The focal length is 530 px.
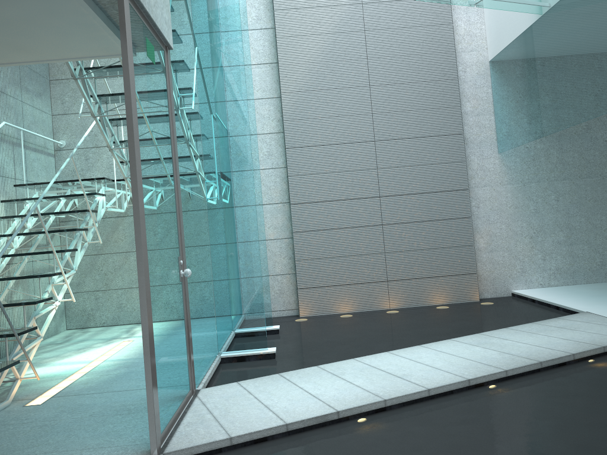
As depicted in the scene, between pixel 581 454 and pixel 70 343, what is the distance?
4.48m

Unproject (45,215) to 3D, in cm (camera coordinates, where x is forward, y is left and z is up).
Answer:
(442, 216, -6)

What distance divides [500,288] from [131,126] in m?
4.92

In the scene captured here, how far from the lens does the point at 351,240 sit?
227 inches

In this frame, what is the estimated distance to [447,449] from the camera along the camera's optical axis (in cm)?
217

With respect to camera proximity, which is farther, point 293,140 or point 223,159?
point 293,140

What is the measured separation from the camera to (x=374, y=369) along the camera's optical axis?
3.23 m

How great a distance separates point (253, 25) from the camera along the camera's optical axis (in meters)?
6.04

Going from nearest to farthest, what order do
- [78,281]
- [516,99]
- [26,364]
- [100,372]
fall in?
1. [26,364]
2. [100,372]
3. [516,99]
4. [78,281]

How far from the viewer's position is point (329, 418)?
8.34ft

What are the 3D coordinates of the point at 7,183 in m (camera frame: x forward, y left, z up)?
(4.90, 2.76, 0.24)

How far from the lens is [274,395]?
2.90m

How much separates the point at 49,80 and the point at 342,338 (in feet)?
14.4

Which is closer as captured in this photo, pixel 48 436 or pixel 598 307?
pixel 48 436

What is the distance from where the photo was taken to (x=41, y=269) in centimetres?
542

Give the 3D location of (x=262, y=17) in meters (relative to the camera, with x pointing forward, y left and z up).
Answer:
(6.05, 0.47, 2.21)

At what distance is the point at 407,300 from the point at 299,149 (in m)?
2.05

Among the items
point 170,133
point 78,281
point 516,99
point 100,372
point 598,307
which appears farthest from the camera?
point 78,281

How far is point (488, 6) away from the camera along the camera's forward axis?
14.8 ft

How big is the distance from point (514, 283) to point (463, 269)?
68 centimetres

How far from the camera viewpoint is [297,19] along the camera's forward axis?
587 centimetres

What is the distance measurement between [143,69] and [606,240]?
5579 mm

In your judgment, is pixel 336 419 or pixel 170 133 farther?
pixel 170 133
